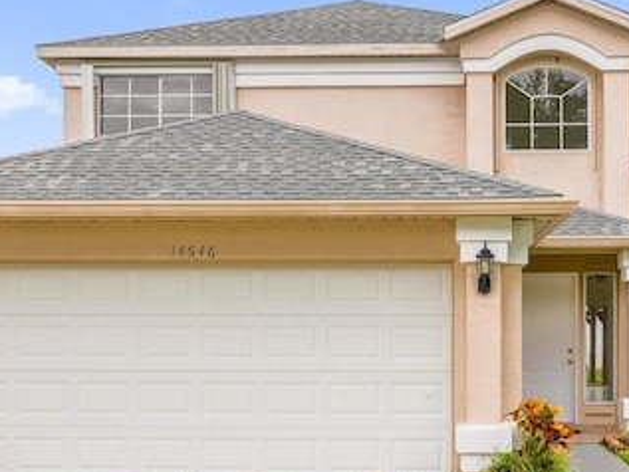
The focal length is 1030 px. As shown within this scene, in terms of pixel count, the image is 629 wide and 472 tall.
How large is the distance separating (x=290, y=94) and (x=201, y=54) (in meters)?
1.57

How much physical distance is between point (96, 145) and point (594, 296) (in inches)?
315

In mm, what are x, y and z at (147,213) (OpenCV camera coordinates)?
(-1616, -220, 10166)

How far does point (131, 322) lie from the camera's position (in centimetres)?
1086

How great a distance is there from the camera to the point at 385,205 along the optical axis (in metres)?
9.91

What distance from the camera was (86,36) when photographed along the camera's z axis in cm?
1813

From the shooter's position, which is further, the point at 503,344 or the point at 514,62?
the point at 514,62

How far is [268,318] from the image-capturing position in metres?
10.7

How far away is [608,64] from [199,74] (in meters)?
6.58

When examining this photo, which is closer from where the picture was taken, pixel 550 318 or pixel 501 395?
pixel 501 395

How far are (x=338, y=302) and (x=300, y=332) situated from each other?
1.63 ft

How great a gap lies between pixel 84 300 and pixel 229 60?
23.1ft

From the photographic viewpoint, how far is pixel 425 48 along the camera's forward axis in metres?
16.4

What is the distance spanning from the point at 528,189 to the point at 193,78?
835 cm

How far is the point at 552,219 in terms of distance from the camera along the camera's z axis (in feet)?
33.9

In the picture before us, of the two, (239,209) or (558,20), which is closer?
(239,209)

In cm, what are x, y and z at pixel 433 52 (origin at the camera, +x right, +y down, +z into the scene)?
(192, -295, 1645)

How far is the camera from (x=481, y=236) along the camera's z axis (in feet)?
33.1

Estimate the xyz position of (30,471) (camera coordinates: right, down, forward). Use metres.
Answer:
(-2.94, 2.45, 10.88)

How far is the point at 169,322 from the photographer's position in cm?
1083

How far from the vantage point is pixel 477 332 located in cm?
1006
